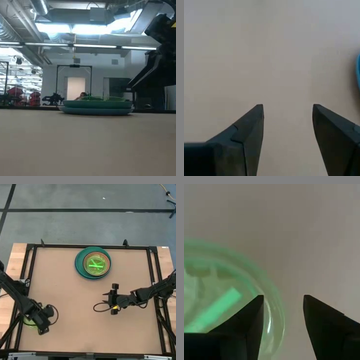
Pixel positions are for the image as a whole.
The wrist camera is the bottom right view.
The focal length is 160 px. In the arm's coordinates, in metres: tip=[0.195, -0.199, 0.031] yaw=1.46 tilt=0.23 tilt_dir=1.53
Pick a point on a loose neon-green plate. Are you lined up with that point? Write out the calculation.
Loose neon-green plate: at (194, 299)
Going straight down, the gripper lands at: (267, 276)
Offset right in the picture ≈ -0.070 m
Offset up in the picture ≈ -0.016 m
Picture right, in the arm's axes = (cos(yaw), sin(yaw)) = (cos(1.46), sin(1.46)) = (0.111, 0.994)
Picture up, in the arm's axes = (-sin(yaw), cos(yaw)) = (-0.994, 0.111)
Move = offset right · picture right + offset up · picture up = -0.070 · (0.111, 0.994) + (-0.016) · (-0.994, 0.111) = (0.008, -0.071) m
Goal = tip + move = (0.195, -0.199) + (0.008, -0.071) = (0.203, -0.270) m
Length of the move = √(0.008² + (-0.071)²) = 0.071 m
Lined up (within 0.02 m)? 0.071 ≥ 0.02, so no
